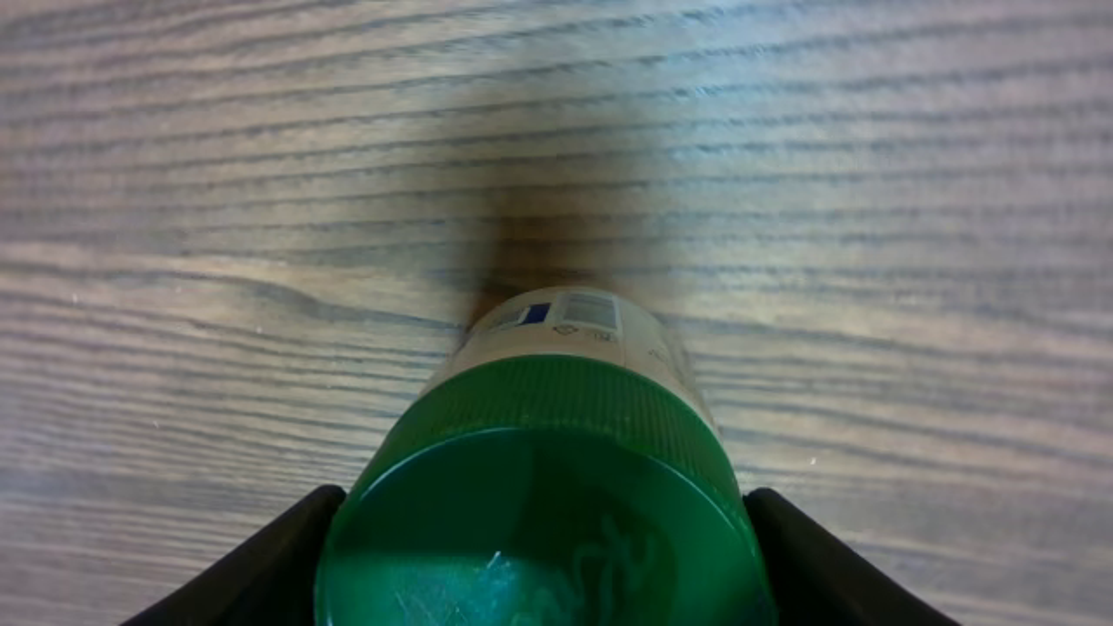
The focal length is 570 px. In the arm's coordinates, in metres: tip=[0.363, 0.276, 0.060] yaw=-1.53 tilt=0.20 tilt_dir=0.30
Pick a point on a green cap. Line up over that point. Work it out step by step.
Green cap: at (543, 510)
Where the gripper would land: (550, 517)
Offset right in the image ≈ 0.001 m
Offset up in the image ≈ 0.017 m
Image right, in the arm's axes = (cos(yaw), sin(yaw)) = (cos(-1.53), sin(-1.53)) = (0.041, -0.999)
Image up, in the arm's axes = (-sin(yaw), cos(yaw)) = (0.999, 0.041)
Move = offset right × image right + offset up × image up = 0.001 × (0.041, -0.999) + 0.017 × (0.999, 0.041) = (0.017, 0.000) m
New position = tip + move = (0.363, 0.276) + (0.017, 0.000) = (0.380, 0.276) m
Length of the move = √(0.017² + 0.000²) = 0.017 m
Lined up before moving (within 0.02 m)? 0.017 < 0.02, so yes
